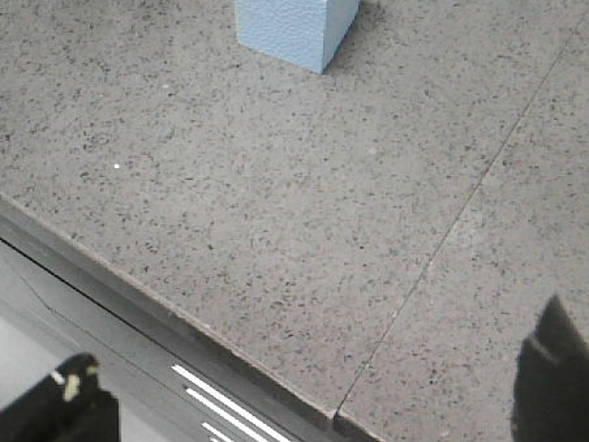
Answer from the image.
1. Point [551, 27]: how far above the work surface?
About 0 millimeters
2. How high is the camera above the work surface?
About 308 millimeters
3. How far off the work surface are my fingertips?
About 190 millimeters
